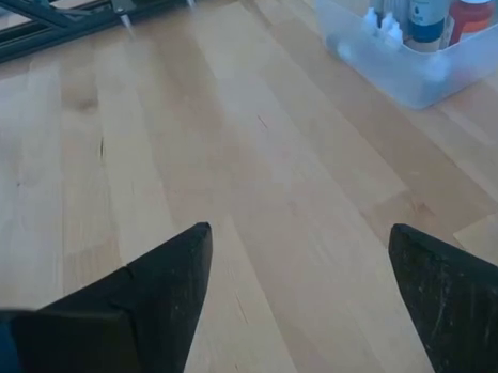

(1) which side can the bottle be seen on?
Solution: right
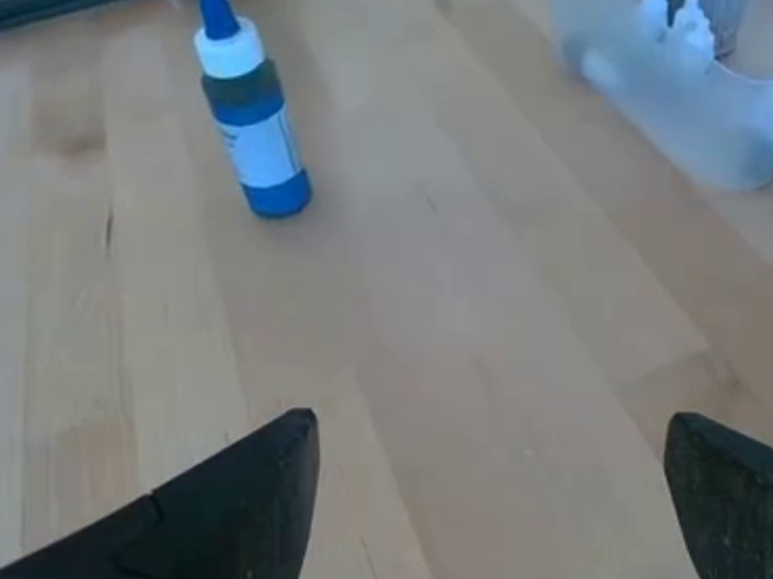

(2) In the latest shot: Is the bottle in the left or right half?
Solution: left
